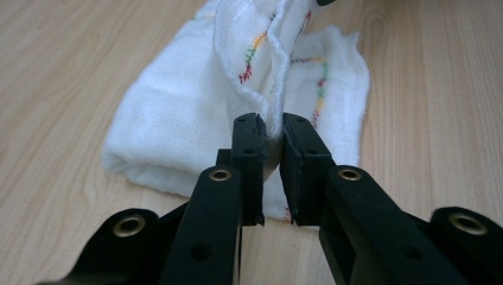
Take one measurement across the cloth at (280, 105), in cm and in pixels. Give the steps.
Physical size ≈ 14.2 cm
Opposite edges: (143, 73), (361, 125)
Size in the image = √((361 - 143)² + (125 - 73)²) = 224 px
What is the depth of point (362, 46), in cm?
20.5
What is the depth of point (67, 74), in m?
0.207
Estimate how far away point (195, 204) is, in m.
0.064
